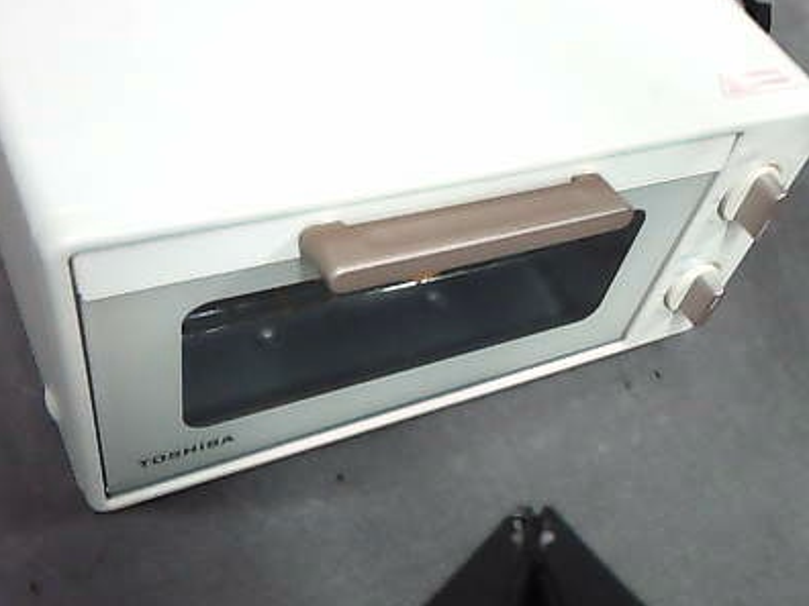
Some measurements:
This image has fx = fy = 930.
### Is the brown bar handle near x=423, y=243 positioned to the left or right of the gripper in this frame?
Left.

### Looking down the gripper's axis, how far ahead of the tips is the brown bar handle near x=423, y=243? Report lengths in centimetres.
22.0 cm.

